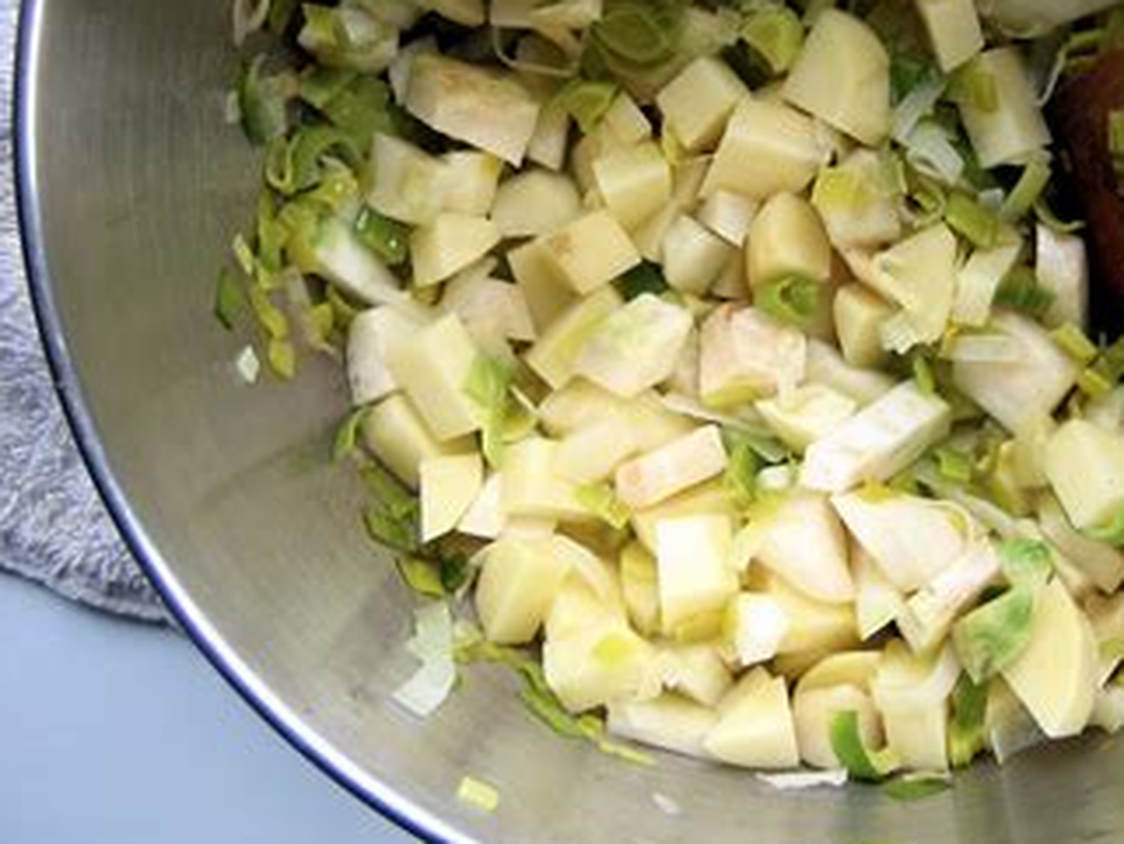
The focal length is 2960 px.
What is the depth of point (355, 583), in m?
0.496
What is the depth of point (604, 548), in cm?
51.3
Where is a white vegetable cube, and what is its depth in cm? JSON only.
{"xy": [1055, 663], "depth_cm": 48.8}
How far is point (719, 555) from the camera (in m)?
0.500
